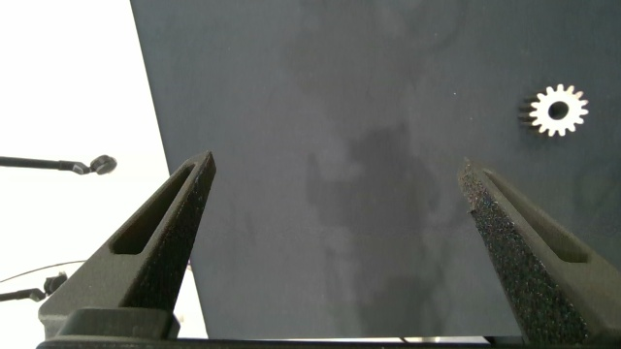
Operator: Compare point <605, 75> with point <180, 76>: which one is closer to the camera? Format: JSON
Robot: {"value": "point <605, 75>"}
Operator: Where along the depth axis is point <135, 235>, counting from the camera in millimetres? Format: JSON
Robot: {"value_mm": 83}
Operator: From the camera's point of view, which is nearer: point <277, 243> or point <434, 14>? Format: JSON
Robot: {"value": "point <434, 14>"}
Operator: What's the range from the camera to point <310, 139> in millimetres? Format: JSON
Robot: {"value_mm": 336}
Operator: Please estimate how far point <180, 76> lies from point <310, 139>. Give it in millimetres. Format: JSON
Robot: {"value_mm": 166}
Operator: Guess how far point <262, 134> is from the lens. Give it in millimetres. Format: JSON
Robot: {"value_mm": 346}
